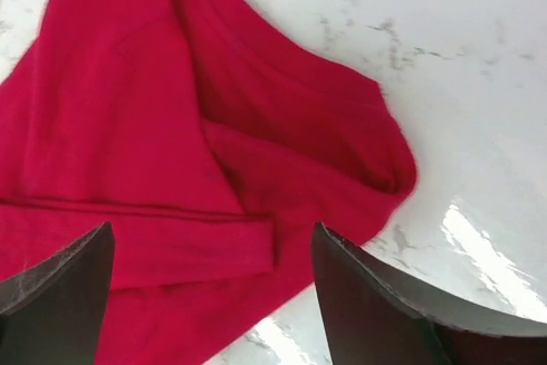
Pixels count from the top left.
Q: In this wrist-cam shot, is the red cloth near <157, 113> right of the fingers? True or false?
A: False.
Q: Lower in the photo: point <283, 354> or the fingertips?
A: Point <283, 354>.
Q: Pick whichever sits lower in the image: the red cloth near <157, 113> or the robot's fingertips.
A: The robot's fingertips.
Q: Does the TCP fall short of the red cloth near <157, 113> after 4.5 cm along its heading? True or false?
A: True.
